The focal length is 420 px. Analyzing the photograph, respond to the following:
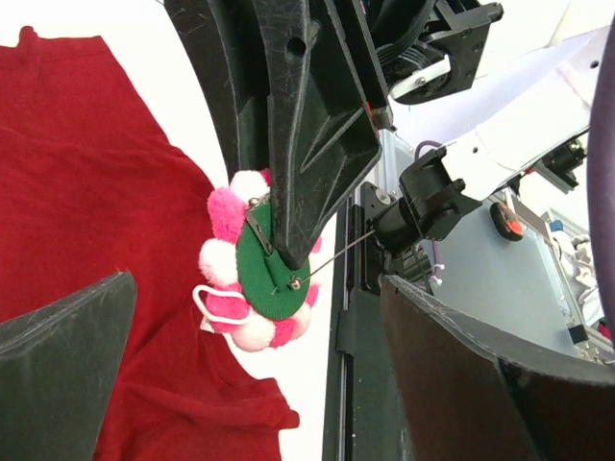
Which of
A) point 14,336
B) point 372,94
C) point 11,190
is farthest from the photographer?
point 11,190

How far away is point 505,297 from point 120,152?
2.128 feet

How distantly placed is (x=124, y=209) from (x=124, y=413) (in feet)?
0.605

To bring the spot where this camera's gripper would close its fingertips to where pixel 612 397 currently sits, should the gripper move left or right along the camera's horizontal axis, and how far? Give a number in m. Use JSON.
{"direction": "right", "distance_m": 0.053}

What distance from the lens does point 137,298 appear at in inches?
13.23

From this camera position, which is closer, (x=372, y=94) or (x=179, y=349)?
(x=372, y=94)

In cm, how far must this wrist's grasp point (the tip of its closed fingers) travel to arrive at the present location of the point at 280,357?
27.1

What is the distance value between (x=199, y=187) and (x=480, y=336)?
0.383 metres

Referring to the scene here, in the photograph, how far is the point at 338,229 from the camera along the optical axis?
1.843 feet

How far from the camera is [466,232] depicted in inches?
30.46

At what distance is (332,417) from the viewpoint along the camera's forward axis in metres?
0.399

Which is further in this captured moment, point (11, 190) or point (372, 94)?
point (11, 190)

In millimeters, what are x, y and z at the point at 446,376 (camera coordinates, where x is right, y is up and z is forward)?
(31, -32, 95)

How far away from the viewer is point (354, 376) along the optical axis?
439mm

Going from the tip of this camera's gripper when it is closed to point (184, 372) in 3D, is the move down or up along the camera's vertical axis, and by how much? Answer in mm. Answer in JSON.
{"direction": "down", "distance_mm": 89}

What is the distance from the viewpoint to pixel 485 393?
7.8 cm

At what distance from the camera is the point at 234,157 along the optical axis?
0.166m

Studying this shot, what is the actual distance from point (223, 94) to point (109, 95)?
0.337 meters

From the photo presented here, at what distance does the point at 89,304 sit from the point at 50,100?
1.226 ft

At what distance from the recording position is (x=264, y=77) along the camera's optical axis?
185mm

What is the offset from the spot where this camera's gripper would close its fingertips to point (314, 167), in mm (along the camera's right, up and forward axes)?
(21, 44, 20)

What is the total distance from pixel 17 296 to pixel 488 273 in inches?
27.35

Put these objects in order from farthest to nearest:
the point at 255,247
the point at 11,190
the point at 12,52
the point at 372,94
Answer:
the point at 12,52 → the point at 11,190 → the point at 372,94 → the point at 255,247

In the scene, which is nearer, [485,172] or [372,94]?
[372,94]

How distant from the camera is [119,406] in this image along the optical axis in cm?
27.1

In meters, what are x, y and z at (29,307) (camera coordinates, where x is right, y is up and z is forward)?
(-0.204, -0.057, 0.285)

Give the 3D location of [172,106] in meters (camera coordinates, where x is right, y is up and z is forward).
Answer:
(-0.164, 0.151, 0.492)
